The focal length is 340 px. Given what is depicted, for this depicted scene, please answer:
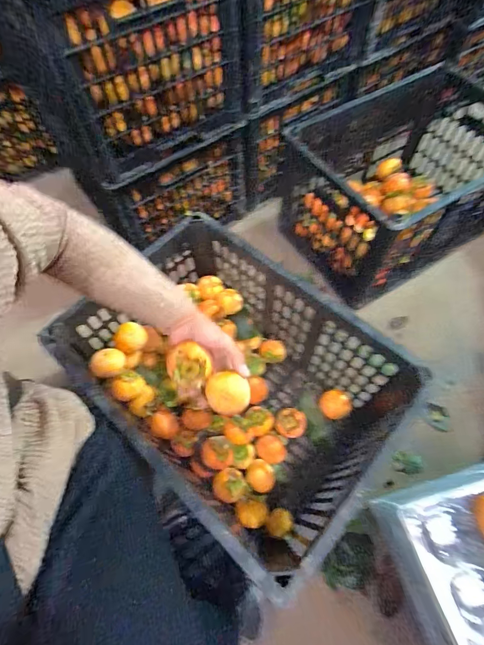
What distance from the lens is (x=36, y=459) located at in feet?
1.101

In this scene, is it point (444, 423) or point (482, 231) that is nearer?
point (444, 423)

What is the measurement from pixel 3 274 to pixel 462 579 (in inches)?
22.69

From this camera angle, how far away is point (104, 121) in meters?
0.611

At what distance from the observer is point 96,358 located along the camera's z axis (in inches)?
23.43

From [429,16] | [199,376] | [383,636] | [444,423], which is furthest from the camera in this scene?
[429,16]

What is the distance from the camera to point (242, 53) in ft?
2.212

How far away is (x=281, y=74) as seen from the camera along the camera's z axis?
2.499ft

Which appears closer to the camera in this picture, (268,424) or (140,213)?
(268,424)

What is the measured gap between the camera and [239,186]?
36.33 inches

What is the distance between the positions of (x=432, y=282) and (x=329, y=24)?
2.077ft

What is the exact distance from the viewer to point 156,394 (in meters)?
0.647

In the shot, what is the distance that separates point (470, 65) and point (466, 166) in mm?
455

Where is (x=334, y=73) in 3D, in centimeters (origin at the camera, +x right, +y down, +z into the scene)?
(22.8, -61.4, 83.9)

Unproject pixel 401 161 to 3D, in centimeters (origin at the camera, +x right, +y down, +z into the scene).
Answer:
(48.9, -49.1, 104.2)

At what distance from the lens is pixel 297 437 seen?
0.694m

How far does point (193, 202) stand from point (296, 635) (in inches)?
35.40

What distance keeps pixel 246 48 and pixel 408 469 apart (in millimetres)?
890

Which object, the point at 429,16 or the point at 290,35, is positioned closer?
the point at 290,35

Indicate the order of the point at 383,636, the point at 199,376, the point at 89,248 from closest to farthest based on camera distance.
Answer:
1. the point at 89,248
2. the point at 199,376
3. the point at 383,636

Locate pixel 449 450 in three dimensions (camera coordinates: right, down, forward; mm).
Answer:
(419, 259, 686)

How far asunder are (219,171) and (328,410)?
61.7 cm

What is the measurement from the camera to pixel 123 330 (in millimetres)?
626
